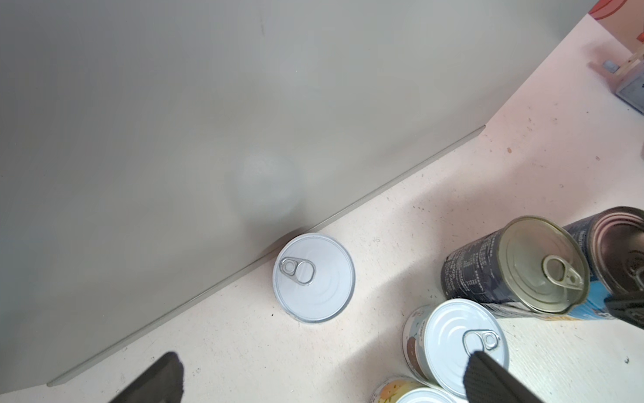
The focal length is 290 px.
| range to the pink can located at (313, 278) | 26.1 cm |
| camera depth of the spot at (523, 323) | 31.7 cm |
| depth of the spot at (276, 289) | 25.5 cm |
